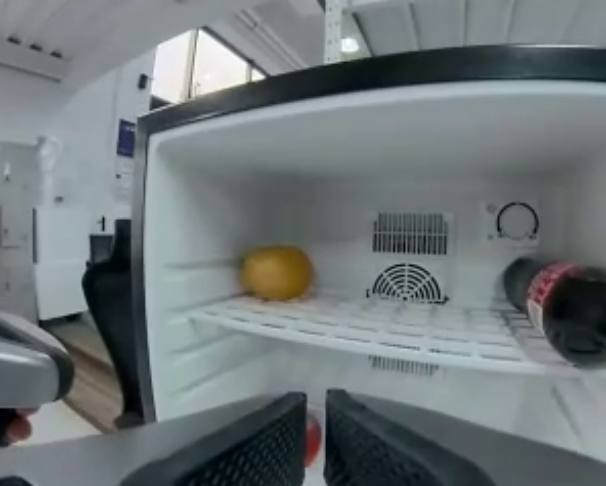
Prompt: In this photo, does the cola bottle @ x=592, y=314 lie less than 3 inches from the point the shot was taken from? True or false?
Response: False.

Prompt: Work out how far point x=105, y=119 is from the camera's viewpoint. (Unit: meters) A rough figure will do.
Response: 3.11 meters.

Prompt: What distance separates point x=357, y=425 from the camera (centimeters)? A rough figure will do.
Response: 8 centimeters.

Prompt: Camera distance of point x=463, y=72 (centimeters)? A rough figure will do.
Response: 14 centimeters.

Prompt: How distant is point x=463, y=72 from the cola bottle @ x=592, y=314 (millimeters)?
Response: 143 millimeters.

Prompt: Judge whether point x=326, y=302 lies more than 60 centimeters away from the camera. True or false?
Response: False.

